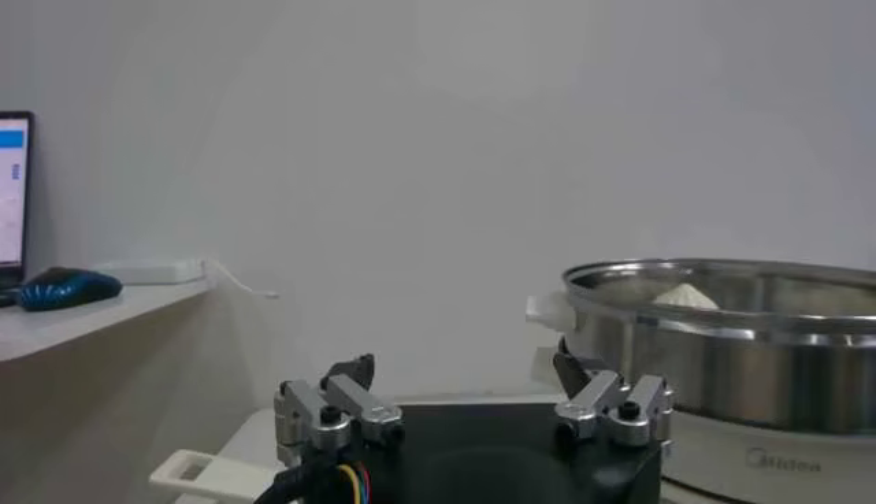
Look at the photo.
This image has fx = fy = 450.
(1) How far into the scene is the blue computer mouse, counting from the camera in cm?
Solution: 43.9 centimetres
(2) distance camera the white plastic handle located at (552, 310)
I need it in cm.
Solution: 40.3 centimetres
